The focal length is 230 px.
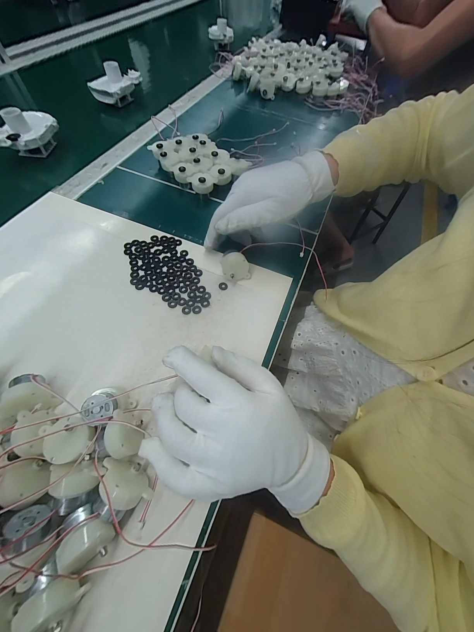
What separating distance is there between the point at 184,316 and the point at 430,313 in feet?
0.747

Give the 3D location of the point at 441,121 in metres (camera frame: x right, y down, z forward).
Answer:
(0.223, -0.212, 0.246)

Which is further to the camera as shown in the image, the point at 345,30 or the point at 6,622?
the point at 345,30

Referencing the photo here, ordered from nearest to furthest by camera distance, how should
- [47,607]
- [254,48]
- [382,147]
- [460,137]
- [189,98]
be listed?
[47,607] < [460,137] < [382,147] < [189,98] < [254,48]

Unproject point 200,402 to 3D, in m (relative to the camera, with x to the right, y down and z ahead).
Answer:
(-0.029, 0.067, 0.177)

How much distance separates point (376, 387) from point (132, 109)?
27.32 inches

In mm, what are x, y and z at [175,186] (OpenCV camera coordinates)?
(-99, -208, 364)

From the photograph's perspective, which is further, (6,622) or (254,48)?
(254,48)

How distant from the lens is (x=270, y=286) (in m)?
0.286

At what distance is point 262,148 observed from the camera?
1.369 ft

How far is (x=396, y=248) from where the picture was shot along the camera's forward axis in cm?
138.0

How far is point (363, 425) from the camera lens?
0.726ft

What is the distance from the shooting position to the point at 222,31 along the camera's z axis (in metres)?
0.613

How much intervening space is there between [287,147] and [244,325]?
1.248 feet

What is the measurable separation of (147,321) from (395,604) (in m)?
0.348

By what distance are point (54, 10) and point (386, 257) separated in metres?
1.787

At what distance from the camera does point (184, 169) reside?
33.6 centimetres

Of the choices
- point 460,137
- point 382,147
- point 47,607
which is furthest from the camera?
point 382,147

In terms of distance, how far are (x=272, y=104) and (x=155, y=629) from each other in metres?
0.809

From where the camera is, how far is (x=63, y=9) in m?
0.756

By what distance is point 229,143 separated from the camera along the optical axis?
1.367 ft

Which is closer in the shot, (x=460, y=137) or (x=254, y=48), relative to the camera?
(x=460, y=137)

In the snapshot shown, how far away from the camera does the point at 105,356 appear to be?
0.766ft
